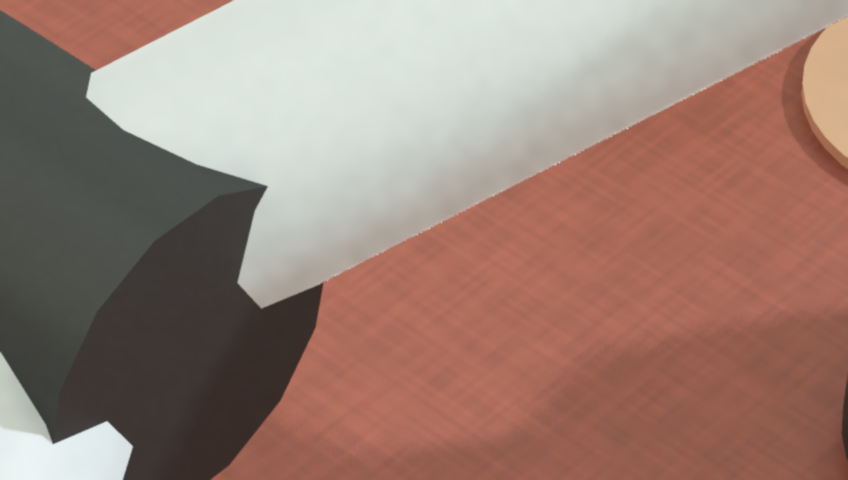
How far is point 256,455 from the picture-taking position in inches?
34.60

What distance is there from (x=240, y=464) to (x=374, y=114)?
25.2 centimetres

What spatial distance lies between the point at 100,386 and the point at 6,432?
0.066ft

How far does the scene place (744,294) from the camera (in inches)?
36.36

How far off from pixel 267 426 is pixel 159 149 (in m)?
0.25

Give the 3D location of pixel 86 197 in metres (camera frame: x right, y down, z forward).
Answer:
(-0.064, -0.008, 0.631)

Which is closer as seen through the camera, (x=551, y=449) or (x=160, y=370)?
(x=160, y=370)

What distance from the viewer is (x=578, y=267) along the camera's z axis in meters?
0.93

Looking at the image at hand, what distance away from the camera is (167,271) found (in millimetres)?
631

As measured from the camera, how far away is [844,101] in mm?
975

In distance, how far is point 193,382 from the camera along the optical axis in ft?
2.15

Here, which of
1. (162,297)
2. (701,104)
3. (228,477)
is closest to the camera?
(162,297)

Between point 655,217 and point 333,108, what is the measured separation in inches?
12.44

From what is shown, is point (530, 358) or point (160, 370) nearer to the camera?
point (160, 370)

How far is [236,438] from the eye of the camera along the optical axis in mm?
679

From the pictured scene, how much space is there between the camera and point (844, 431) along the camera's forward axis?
87.6 centimetres

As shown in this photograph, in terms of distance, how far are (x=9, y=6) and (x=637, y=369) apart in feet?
0.78

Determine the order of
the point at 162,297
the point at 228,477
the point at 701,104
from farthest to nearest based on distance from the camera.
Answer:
1. the point at 701,104
2. the point at 228,477
3. the point at 162,297

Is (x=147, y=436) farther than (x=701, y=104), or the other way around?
(x=701, y=104)

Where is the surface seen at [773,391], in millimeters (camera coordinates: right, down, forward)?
(94, 41, 897)

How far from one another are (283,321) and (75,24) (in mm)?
352

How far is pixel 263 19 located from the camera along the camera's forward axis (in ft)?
2.14

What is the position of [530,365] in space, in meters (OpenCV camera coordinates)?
(0.029, 0.034, 0.903)
